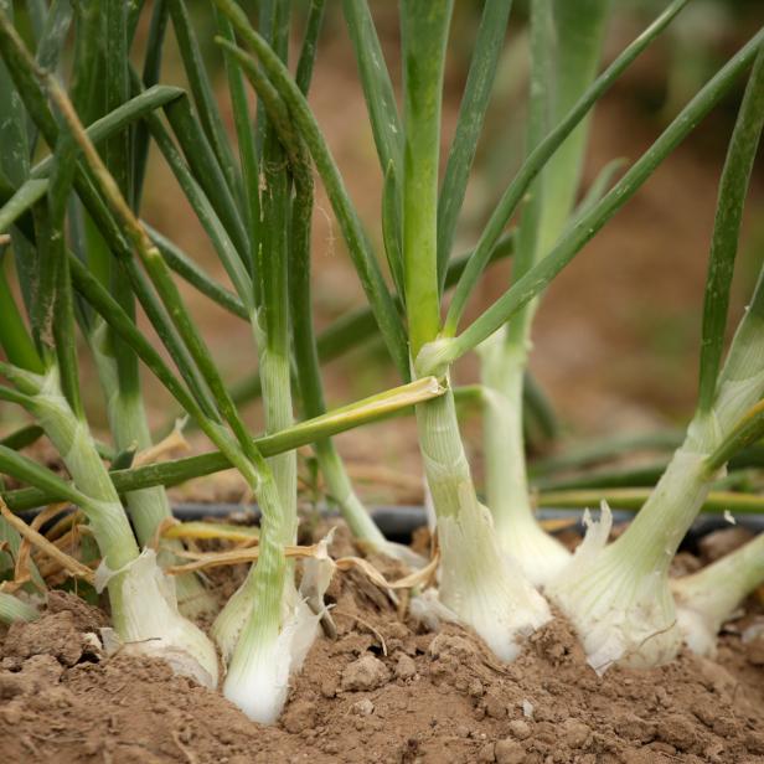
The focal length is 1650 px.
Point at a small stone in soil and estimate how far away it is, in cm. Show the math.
Location: (365, 675)
Opposite edges: (341, 682), (387, 669)
Size in pixels = √((387 − 341)² + (682 − 669)²) = 48 px
Real size ≈ 2.1 cm
Distance = focal length × real size / size in pixels = 1650 × 2.1 / 48 = 72.2 cm
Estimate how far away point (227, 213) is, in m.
0.747
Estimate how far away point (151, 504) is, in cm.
76.0
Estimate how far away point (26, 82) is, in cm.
64.7
